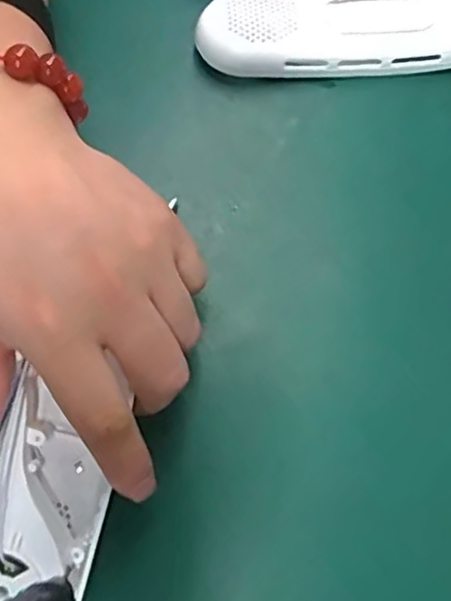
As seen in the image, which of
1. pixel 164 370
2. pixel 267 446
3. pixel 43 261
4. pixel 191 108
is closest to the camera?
pixel 43 261

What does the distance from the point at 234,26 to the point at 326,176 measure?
94 millimetres

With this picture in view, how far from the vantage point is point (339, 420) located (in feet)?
1.001

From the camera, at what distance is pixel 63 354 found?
223 millimetres

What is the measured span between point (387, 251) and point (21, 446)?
197 millimetres

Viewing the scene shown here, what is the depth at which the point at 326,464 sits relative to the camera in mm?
302

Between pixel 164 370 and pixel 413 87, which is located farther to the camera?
pixel 413 87

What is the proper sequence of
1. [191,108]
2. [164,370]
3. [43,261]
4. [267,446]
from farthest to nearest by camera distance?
1. [191,108]
2. [267,446]
3. [164,370]
4. [43,261]

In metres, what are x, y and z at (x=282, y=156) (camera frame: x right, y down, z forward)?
(0.030, -0.077, 0.332)

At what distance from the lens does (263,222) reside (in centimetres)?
32.3

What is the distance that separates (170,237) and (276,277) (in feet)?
0.275

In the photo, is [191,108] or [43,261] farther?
[191,108]

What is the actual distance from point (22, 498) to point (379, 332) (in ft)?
0.579

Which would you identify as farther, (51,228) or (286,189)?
(286,189)

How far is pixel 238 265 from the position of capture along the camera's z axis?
31.6cm

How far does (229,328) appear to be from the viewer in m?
0.312

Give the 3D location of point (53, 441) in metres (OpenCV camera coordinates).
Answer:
(-0.072, 0.057, 0.273)

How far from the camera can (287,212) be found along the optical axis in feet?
1.074

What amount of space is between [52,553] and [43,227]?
124 millimetres

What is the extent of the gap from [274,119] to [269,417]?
0.153 metres

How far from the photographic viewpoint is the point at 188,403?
30.4 cm

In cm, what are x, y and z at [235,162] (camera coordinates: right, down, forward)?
(0.5, -7.3, 32.5)

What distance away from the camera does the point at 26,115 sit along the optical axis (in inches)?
9.36
